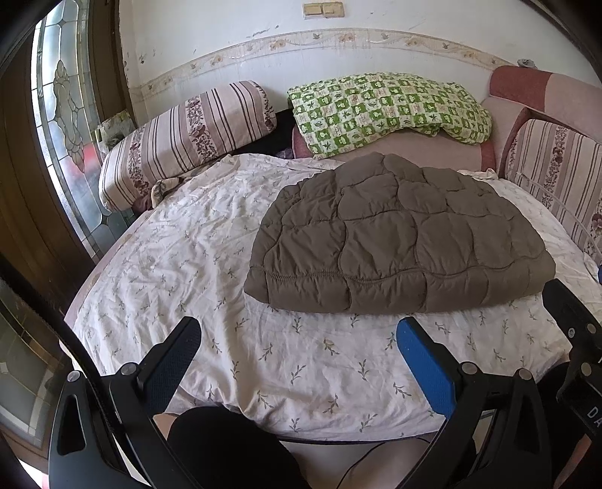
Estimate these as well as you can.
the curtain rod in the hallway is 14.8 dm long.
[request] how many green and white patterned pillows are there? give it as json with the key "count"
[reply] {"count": 1}
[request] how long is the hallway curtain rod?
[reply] 14.8 dm
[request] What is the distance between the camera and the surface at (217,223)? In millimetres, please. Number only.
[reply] 526
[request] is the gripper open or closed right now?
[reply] it's open, with a wide gap between the two fingers.
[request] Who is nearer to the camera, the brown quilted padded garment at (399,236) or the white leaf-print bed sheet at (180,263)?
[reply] brown quilted padded garment
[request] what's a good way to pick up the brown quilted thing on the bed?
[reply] pinch a thick fold of the padding and lift slowly so it doesn't drag the sheet along.
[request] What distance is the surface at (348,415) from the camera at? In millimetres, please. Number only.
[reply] 196
